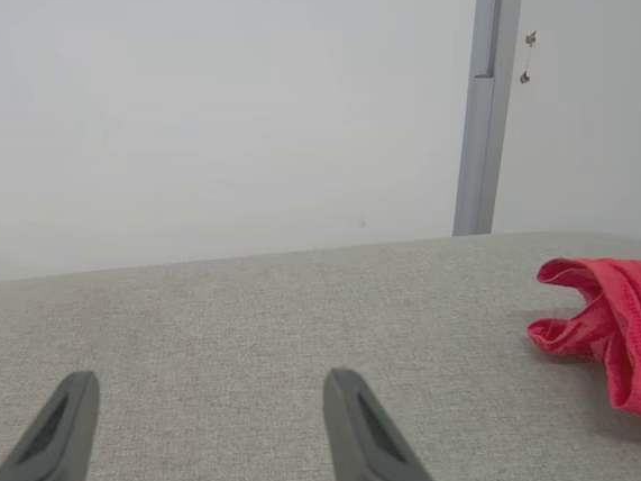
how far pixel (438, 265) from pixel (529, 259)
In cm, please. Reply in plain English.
Going straight from pixel (438, 265) to pixel (529, 259) covers 6.9 cm.
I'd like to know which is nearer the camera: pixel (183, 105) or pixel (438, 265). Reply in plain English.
Looking at pixel (183, 105) and pixel (438, 265), the camera sits closer to pixel (438, 265).
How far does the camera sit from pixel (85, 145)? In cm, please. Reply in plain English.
The photo places pixel (85, 145) at a depth of 56.6 cm.
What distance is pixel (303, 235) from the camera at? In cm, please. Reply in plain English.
From where the picture was taken, pixel (303, 235) is about 65.9 cm away.
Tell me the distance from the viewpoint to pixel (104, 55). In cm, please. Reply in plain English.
Along the camera's viewing axis, pixel (104, 55) is 53.7 cm out.
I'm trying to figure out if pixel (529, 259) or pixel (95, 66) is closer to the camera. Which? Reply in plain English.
Comparing pixel (529, 259) with pixel (95, 66), the nearer to the camera is pixel (529, 259).
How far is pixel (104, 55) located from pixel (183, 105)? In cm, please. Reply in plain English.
Going straight from pixel (104, 55) to pixel (183, 105) covers 9.3 cm.
